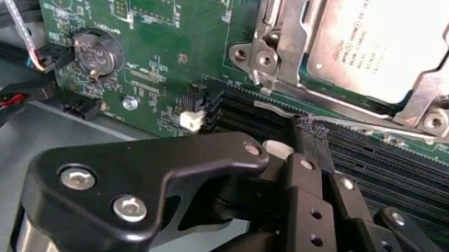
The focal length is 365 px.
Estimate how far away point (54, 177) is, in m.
0.071
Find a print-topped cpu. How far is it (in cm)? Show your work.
Location: (380, 28)
Edge pixels: (323, 14), (445, 53)
Span in the image = sqrt((445 - 323)**2 + (53 - 14)**2) = 128 px
True span ~ 4.3 cm
Distance = focal length * true span / span in the image = 365 * 4.3 / 128 = 12.3 cm
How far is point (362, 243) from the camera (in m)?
0.094
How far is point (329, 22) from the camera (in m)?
0.124
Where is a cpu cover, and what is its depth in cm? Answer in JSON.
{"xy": [288, 26], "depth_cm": 13.0}
